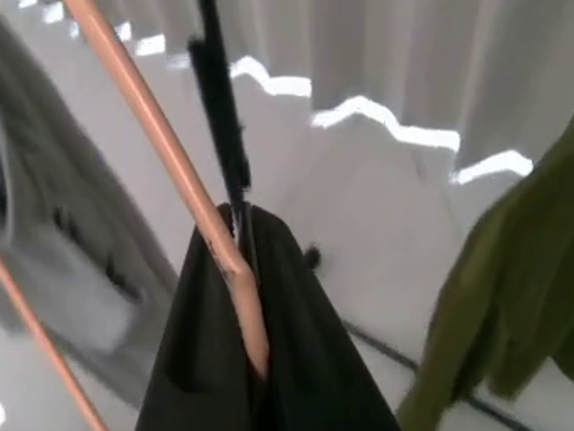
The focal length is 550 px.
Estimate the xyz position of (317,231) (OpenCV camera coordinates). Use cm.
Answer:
(7.1, 4.1, 141.3)

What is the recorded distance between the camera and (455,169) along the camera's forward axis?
4.853 feet

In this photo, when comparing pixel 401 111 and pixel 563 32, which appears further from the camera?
pixel 401 111

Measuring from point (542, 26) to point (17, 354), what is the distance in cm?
133.3

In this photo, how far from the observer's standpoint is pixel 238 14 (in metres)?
1.595

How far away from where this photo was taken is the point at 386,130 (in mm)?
1597

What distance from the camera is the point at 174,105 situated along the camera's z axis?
1710 mm

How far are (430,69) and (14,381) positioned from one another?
123.9 centimetres

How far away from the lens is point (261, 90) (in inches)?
68.17

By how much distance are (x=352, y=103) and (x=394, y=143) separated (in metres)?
0.169

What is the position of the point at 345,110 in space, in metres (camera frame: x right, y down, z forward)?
(0.161, -0.301, 1.622)

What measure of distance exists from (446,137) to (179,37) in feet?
2.841

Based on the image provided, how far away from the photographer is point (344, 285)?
51.87 inches

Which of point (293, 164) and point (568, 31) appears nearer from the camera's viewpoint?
point (568, 31)

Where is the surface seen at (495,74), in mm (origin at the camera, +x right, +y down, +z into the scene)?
(433, -296, 1248)

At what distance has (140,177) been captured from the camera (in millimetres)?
1555

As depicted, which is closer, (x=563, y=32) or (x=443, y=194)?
(x=563, y=32)

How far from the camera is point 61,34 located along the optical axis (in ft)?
6.552

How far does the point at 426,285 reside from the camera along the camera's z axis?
1.308 m

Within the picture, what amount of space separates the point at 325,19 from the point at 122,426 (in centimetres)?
108.5

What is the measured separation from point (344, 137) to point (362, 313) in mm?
549
